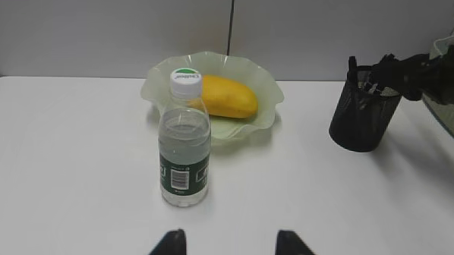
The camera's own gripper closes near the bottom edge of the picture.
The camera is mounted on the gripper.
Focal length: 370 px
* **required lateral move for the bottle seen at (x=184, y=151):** Left
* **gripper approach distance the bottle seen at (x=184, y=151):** 11.0 in
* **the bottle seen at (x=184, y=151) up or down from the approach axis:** Down
